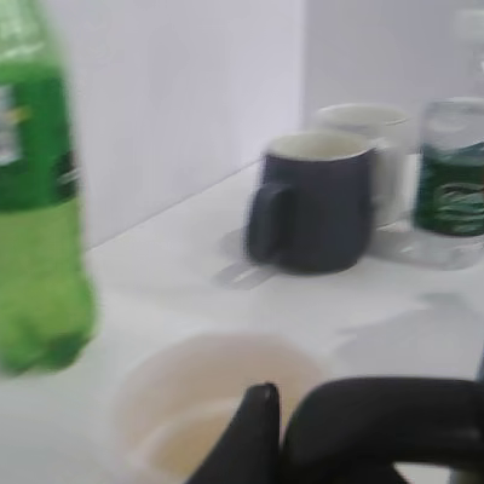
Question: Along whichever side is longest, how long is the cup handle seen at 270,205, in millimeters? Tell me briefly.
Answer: Probably 53 millimeters.

